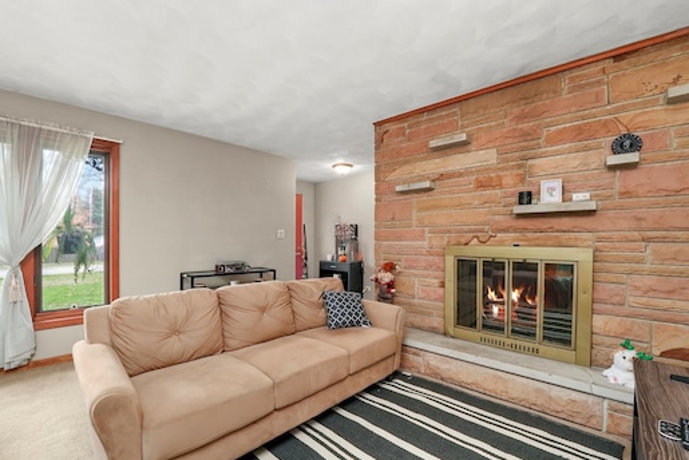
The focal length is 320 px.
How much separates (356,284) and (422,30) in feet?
15.1

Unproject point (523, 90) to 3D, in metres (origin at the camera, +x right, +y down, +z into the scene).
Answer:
(1.48, -1.16, 2.78)

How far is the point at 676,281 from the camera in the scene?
2.14 meters

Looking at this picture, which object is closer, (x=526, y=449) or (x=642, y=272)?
(x=526, y=449)

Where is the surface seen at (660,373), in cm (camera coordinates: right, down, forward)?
(150, 69, 155)

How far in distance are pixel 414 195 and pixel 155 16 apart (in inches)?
100

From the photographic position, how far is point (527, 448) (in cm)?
188

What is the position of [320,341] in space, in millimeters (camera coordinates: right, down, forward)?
(-188, 851, 2420)

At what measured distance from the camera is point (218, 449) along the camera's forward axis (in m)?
1.57

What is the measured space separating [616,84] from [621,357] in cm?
188

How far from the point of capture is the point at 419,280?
3.36 meters

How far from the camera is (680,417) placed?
1.18m

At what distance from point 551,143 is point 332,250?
4.92 meters

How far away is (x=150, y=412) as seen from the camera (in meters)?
1.41

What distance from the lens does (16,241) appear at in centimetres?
283

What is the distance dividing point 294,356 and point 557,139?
258 cm

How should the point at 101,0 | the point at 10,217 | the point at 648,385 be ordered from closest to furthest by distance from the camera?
the point at 648,385 → the point at 101,0 → the point at 10,217

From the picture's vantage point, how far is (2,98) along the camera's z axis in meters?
2.82

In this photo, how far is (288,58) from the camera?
242 centimetres

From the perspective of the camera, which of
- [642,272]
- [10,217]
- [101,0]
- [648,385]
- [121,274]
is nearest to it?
[648,385]

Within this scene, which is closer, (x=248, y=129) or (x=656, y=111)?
(x=656, y=111)

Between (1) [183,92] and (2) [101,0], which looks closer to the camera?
(2) [101,0]

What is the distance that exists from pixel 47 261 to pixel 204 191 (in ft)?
5.62
